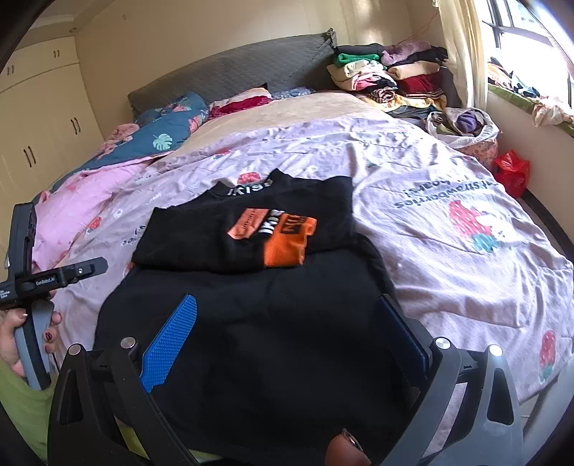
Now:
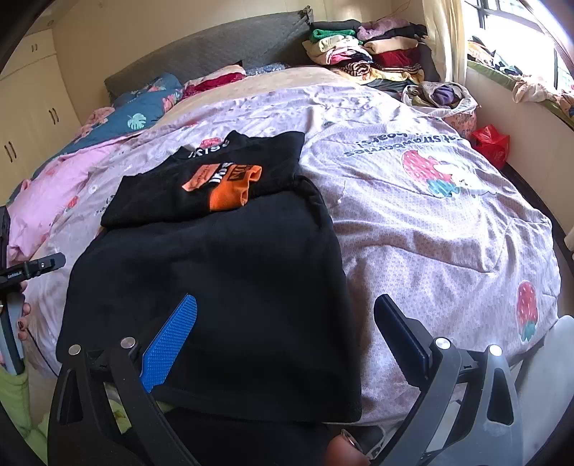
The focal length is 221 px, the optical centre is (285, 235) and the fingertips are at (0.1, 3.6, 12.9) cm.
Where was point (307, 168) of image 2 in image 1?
[361, 222]
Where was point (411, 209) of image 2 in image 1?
[460, 269]
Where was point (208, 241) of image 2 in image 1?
[270, 306]
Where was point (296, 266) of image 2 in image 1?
[364, 336]
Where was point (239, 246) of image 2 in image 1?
[304, 314]
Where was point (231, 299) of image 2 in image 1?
[296, 368]
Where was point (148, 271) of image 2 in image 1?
[199, 331]
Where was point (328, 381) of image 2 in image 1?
[386, 435]
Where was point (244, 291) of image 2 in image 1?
[311, 360]
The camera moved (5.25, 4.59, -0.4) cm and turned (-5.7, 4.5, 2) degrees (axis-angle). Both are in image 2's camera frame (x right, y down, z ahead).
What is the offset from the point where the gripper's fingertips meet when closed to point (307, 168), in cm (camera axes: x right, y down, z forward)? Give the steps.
Match in image 1: (361, 222)
Lens distortion: too large to triangulate
Depth ~ 31.2 cm
Right of the camera ~ 3.2 cm
Down from the camera ~ -9.7 cm
From the fingertips = (right, down, depth) - fingertips = (3.2, -9.7, 31.2) - (0.1, 3.6, 12.9) = (3.1, -13.3, 18.3) cm
Would closing now pinch that exact spot? no
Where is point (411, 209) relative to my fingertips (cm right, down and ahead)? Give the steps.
Match in image 1: (460, 269)
Lens distortion: too large to triangulate
Depth ~ 23.6 cm
Right of the camera ~ 15.4 cm
Down from the camera ~ -3.2 cm
From the fingertips = (right, down, depth) - fingertips = (15.4, -3.2, 23.6) - (0.1, 3.6, 12.9) = (15.3, -6.8, 10.7) cm
Would closing now pinch that exact spot? no
